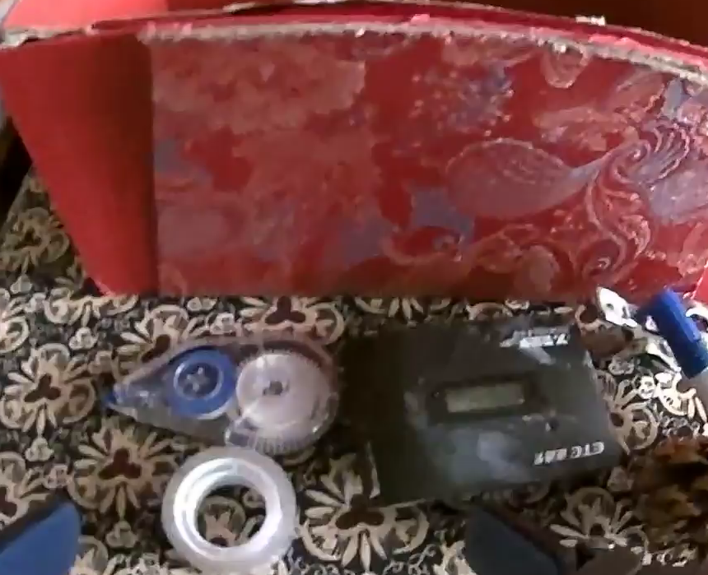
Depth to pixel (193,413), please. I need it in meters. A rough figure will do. The camera is 0.20 meters from pixel (193,413).
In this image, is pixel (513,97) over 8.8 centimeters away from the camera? Yes
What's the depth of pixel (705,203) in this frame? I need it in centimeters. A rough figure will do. 19 centimeters or so.
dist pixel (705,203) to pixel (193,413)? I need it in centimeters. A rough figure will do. Approximately 19 centimeters.
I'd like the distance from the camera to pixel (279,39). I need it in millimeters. About 145 millimeters from the camera.
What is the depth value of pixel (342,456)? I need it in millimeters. The camera is 207 millimeters from pixel (342,456).
